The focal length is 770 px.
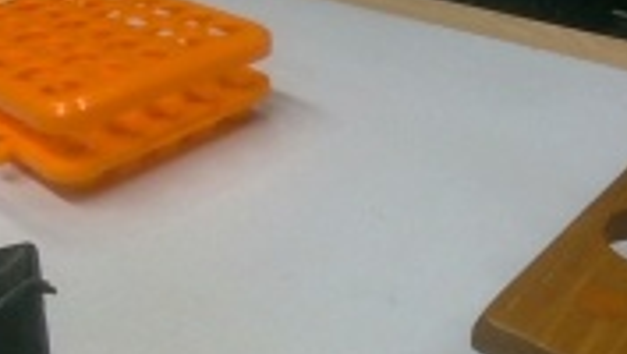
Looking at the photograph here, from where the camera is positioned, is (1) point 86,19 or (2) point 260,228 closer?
(2) point 260,228

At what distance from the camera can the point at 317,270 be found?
0.29m

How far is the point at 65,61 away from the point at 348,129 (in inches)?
5.41

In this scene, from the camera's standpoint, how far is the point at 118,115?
1.093 feet

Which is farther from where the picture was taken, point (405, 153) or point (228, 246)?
point (405, 153)

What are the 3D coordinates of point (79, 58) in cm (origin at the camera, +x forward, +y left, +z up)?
(36.2, 10.7, 5.4)

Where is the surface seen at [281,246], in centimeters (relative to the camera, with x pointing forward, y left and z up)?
(30.7, 1.3, -2.8)

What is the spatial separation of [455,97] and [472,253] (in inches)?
5.61

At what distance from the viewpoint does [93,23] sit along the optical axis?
401 millimetres

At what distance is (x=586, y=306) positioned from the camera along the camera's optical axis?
0.14 m

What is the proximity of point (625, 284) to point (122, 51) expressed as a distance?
0.922ft

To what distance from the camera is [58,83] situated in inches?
13.23

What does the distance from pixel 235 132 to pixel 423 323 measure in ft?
0.56

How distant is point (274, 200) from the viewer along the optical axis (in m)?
0.34

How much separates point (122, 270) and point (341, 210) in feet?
0.31

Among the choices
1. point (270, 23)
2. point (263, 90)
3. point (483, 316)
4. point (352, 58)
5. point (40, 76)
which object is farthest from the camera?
point (270, 23)

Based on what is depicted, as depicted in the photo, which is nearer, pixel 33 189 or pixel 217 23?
pixel 33 189

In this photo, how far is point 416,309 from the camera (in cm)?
26.9

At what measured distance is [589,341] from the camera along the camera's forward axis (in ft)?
0.43

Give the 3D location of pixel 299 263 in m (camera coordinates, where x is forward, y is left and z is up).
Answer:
(0.296, 0.005, -0.034)

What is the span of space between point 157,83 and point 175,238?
0.07 meters

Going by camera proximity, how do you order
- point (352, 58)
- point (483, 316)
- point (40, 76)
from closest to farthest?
point (483, 316), point (40, 76), point (352, 58)

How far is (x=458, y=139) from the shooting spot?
376 millimetres
